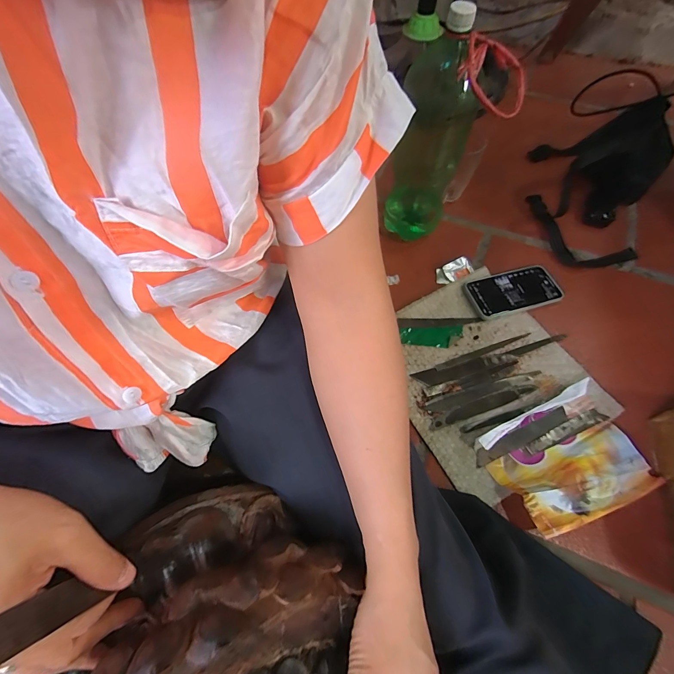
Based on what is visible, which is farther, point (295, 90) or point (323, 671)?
point (323, 671)

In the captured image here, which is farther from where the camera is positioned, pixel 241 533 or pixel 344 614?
pixel 241 533

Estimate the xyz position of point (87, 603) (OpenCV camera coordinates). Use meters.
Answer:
(-0.147, 0.157, 0.203)

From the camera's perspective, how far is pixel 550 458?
0.461 metres

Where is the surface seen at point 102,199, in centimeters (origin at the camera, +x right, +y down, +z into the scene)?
(-10.8, -6.3, 15.8)

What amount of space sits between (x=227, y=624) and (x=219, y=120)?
277 millimetres

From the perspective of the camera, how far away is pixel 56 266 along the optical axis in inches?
7.37

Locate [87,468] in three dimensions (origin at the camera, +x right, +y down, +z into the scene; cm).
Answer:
(-19.9, 10.5, 27.4)

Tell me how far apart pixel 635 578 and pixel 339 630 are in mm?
383

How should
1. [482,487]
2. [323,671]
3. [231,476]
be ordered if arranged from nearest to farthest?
[323,671] → [231,476] → [482,487]

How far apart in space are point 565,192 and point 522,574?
60.6 cm

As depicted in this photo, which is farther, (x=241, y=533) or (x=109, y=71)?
(x=241, y=533)

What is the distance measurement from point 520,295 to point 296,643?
0.555m

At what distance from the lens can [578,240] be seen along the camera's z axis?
27.10 inches

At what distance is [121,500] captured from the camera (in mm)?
277

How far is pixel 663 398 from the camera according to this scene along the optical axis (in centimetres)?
52.2

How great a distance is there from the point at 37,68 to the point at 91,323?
5.19 inches

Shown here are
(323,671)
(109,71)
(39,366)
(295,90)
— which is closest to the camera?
(109,71)

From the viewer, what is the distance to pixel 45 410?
0.200 metres

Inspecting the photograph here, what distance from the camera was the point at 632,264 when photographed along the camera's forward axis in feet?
2.021

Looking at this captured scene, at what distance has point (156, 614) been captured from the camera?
250 mm

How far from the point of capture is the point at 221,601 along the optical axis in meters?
0.217

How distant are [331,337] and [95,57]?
183 millimetres
